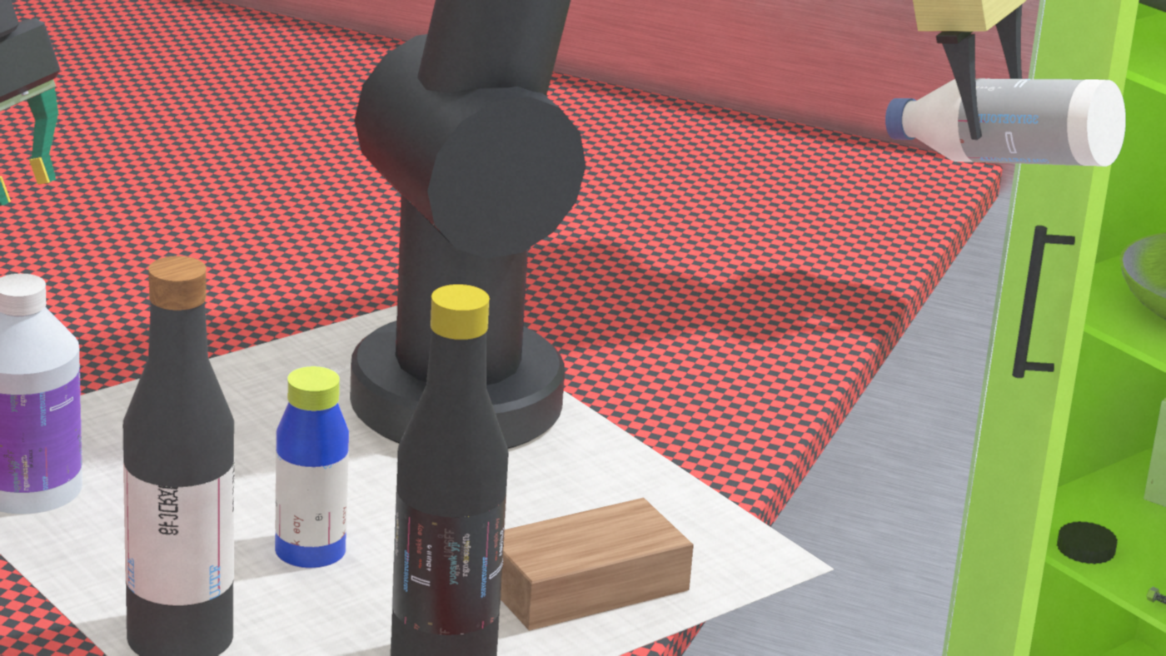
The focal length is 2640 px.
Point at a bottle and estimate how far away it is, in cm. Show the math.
Position in the image: (450, 494)
Edge pixels: (396, 469), (507, 473)
Size in the image = sqrt((507 - 396)**2 + (473 - 469)**2) = 111 px
Actual size ~ 5.9 cm
Depth = focal length * actual size / size in the image = 2640 * 5.9 / 111 = 140.3 cm
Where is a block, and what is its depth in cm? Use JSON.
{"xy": [592, 563], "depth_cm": 152.4}
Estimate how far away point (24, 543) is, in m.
1.57
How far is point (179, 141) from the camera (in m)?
2.12
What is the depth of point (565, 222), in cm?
202.4
